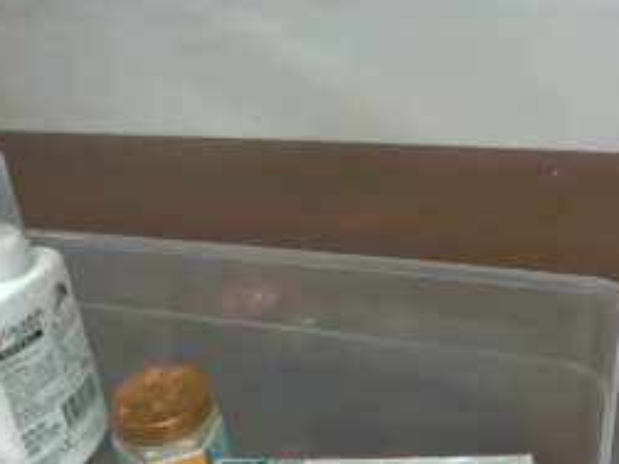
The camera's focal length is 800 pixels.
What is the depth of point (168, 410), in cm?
30.8
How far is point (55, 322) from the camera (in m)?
0.328
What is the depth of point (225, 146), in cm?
69.8
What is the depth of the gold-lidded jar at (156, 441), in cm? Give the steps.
Physical size ≈ 4.1 cm
Edges: (119, 453), (220, 421)
Size in the image = √((220 - 119)² + (453 - 421)²) = 106 px
Distance = focal length · physical size / size in the image = 800 · 4.1 / 106 = 30.9 cm
